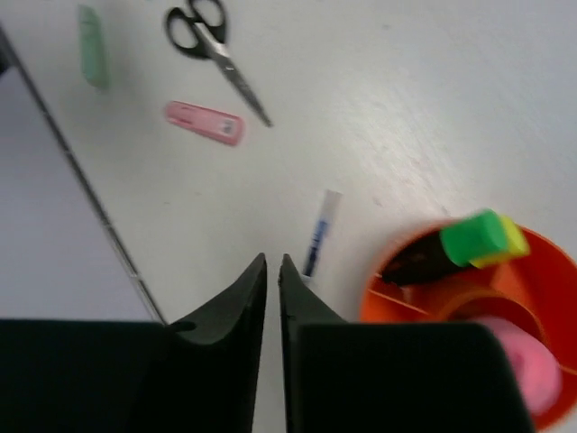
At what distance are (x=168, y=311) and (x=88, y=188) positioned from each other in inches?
6.33

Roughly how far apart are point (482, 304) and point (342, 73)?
0.772 feet

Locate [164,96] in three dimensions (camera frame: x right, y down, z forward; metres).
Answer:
(-0.129, -0.130, 0.365)

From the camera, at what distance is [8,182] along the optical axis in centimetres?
40.2

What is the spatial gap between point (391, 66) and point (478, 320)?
23.6 cm

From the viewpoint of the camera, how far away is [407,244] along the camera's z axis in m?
0.25

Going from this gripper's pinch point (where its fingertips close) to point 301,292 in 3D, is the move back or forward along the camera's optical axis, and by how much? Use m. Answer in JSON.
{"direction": "back", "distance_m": 0.045}

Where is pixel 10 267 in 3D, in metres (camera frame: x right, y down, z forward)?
(-0.323, 0.053, 0.404)

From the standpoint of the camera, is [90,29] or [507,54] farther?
[90,29]

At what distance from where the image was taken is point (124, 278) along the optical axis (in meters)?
0.38

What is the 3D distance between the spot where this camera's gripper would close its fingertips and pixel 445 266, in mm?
139

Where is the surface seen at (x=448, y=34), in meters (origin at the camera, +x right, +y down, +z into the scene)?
(0.144, -0.168, 0.314)

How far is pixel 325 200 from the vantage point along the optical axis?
13.25 inches

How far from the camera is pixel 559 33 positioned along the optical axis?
29.8 cm

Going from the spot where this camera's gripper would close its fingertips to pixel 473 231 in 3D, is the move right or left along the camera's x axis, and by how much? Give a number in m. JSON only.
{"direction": "right", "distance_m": 0.116}

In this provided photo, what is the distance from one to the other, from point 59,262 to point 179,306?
151mm

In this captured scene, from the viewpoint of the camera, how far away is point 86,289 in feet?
1.27

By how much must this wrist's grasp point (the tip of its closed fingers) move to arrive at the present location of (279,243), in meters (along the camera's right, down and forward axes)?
(-0.002, 0.004, 0.197)

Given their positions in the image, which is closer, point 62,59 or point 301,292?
point 301,292

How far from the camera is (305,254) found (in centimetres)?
34.2

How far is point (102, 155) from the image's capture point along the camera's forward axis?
38.0cm

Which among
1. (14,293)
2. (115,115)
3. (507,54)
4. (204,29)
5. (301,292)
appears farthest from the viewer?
(14,293)

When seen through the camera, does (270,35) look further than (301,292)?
Yes

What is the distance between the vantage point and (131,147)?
14.71 inches

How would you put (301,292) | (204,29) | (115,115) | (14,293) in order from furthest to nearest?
(14,293) → (115,115) → (204,29) → (301,292)

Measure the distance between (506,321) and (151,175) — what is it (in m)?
0.33

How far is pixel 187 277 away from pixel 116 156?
151mm
